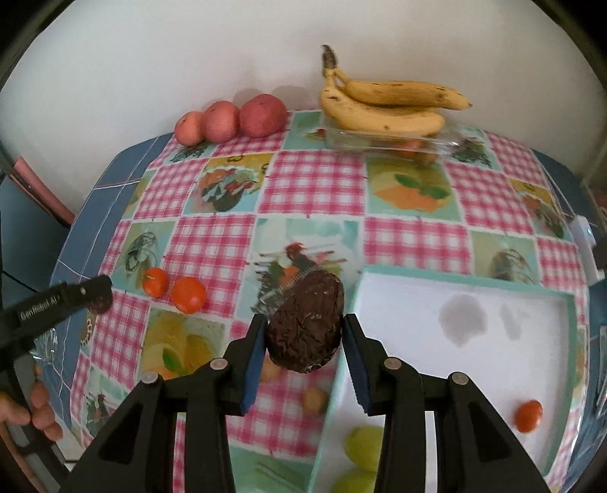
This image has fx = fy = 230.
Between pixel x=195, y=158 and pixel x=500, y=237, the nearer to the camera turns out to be pixel x=500, y=237.
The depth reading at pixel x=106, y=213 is 36 cm.
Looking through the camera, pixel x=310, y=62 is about 29 cm away.
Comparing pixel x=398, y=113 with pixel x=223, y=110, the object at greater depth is pixel x=223, y=110.
